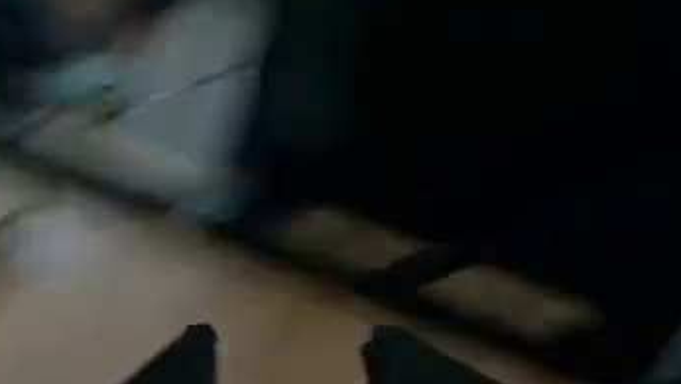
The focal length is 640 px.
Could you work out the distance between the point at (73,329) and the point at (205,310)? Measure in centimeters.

12.7 centimeters.

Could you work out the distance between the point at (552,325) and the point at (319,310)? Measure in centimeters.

21.9 centimeters.

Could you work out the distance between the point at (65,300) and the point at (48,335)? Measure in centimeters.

5.4 centimeters.

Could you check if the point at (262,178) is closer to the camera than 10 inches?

No.

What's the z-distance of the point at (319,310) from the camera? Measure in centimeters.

63.4 centimeters.

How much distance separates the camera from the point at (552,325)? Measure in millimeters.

635 millimeters.

